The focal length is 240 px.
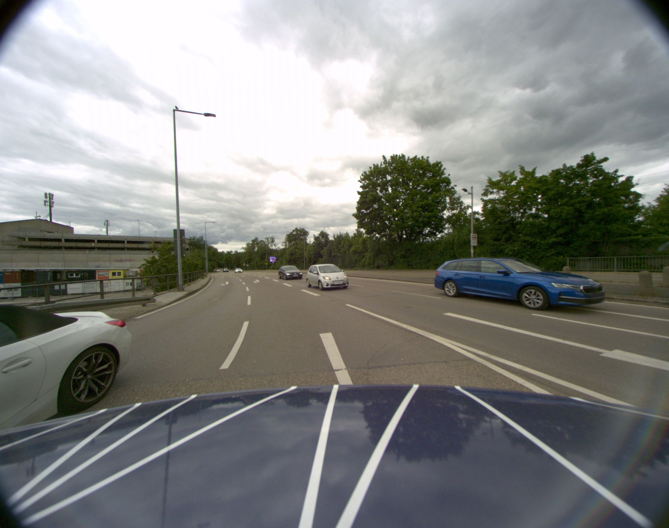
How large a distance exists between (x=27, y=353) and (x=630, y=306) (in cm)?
1217

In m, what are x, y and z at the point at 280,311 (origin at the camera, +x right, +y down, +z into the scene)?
(-1.84, 1.65, 8.12)

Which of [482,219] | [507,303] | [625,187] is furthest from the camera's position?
[482,219]

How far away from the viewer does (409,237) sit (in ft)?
105

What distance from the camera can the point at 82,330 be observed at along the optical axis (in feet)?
10.5

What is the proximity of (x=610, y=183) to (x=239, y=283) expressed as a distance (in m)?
29.7

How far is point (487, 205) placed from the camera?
22350 millimetres

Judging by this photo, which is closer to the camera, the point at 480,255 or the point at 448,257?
the point at 480,255

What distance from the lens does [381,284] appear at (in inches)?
627

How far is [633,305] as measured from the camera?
21.6ft

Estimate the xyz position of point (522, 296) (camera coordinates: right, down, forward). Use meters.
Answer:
(5.20, 0.91, 6.48)

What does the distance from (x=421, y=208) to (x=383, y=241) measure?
8669mm

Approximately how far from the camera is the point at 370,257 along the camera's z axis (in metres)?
39.2

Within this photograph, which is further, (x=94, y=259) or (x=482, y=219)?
(x=94, y=259)

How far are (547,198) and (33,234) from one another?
129 metres

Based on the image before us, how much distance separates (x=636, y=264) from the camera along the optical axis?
65.1 feet

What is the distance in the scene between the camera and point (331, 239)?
53.2m

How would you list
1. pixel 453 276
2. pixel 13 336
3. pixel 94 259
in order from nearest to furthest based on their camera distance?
pixel 13 336 → pixel 453 276 → pixel 94 259

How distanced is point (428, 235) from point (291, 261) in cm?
5075

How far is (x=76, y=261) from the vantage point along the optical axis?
255ft

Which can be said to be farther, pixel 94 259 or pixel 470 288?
pixel 94 259

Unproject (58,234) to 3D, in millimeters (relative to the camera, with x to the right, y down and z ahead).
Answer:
(-93081, -9916, 80845)

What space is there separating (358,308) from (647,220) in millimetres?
40844
